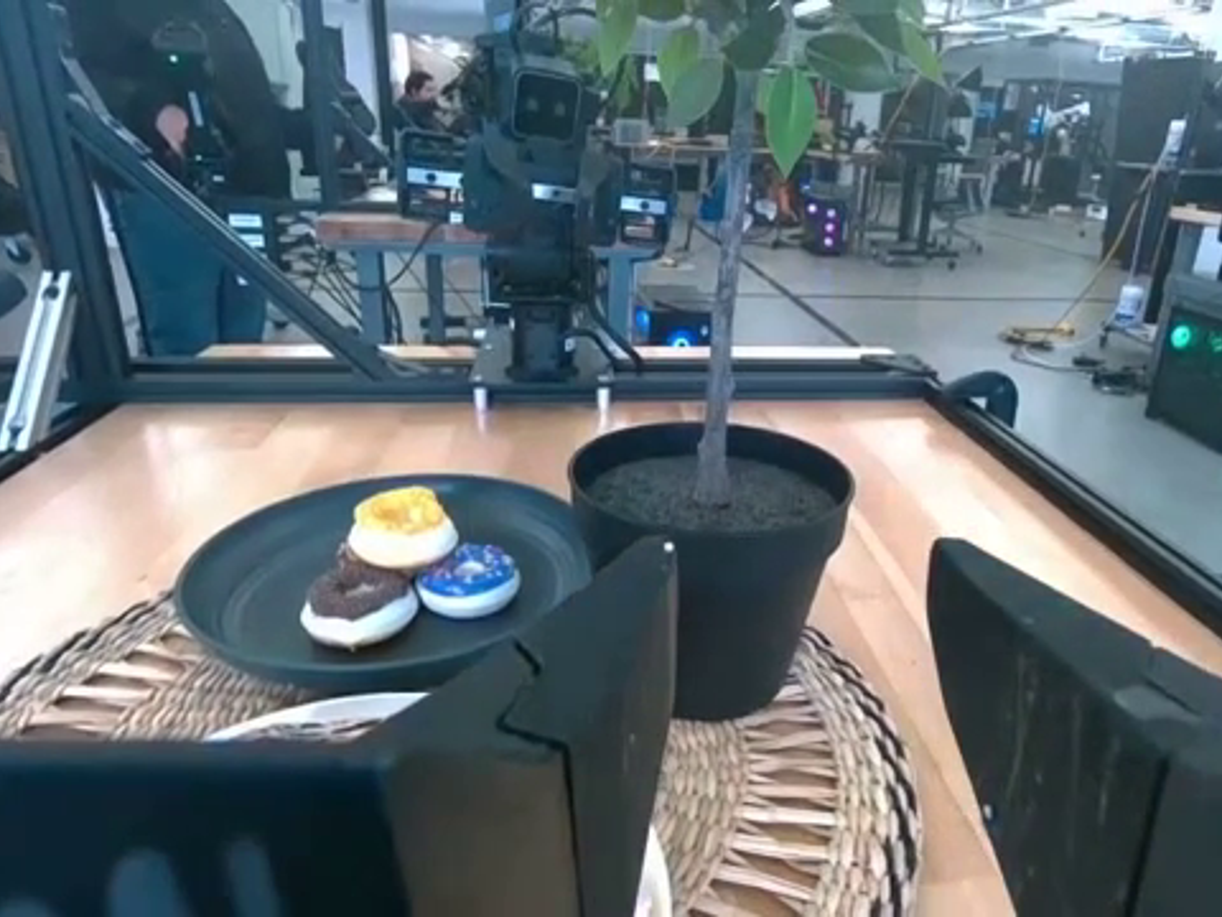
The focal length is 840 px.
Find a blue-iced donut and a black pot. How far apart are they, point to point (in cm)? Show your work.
Blue-iced donut: pixel (472, 584), depth ~ 39.8 cm
Black pot: pixel (749, 571), depth ~ 31.3 cm
Difference across the image ~ 13.1 cm
Depth difference = 39.8 - 31.3 = 8.5 cm
Total distance = sqrt(difference across the image**2 + depth difference**2) = sqrt(13.1**2 + 8.5**2) = 15.6 cm
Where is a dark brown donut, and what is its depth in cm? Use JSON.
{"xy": [352, 589], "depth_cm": 38.9}
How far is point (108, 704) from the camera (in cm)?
34.3
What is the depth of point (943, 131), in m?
4.889
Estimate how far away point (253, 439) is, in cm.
63.3
